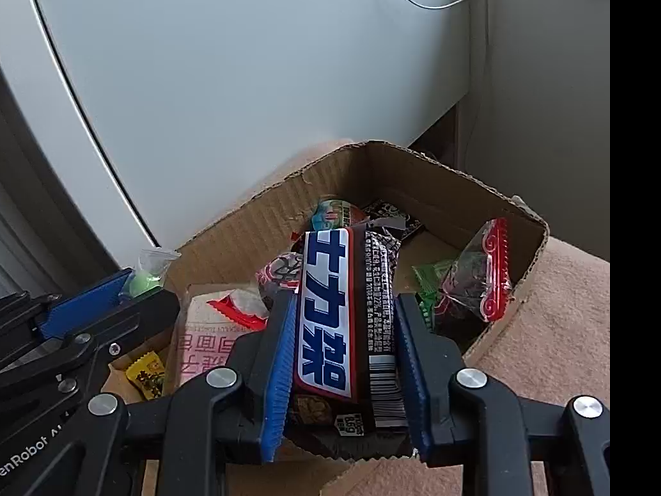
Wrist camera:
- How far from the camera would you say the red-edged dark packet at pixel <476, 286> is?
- about 0.182 m
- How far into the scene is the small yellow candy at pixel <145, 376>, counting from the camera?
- about 0.244 m
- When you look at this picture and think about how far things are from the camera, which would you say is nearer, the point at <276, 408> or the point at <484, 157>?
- the point at <276, 408>
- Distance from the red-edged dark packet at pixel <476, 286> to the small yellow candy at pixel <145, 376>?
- about 0.214 m
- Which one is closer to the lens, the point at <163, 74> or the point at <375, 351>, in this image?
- the point at <375, 351>
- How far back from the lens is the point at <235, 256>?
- about 0.278 m
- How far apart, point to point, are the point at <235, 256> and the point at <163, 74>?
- about 0.155 m
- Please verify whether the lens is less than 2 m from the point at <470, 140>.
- yes
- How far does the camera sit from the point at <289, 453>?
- about 0.181 m
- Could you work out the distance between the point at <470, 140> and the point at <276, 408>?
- about 0.800 m
